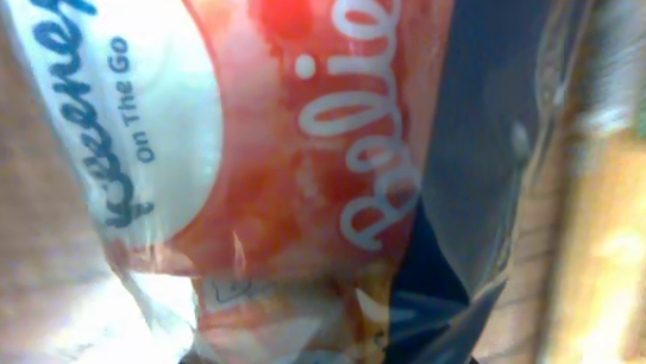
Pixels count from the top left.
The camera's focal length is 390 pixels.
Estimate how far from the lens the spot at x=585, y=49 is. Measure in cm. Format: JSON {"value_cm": 11.6}
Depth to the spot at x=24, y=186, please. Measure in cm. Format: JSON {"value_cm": 14.4}
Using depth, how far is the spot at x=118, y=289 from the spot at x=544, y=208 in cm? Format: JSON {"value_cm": 17.0}
